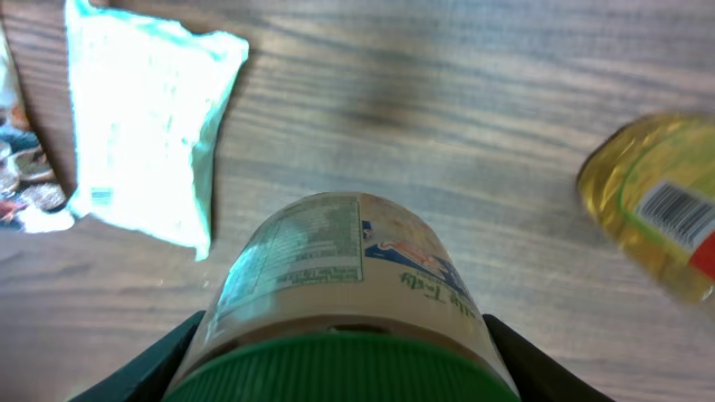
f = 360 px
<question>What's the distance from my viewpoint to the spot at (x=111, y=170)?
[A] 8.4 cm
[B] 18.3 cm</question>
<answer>B</answer>
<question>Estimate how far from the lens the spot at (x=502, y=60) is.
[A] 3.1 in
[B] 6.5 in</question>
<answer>B</answer>
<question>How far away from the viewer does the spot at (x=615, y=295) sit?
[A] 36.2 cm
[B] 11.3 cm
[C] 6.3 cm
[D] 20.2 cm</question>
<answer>D</answer>
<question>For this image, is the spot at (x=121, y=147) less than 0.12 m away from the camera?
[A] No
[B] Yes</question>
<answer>A</answer>
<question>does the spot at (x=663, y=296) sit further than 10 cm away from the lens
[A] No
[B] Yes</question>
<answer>B</answer>
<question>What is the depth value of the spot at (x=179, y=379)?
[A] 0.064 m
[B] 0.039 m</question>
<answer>A</answer>
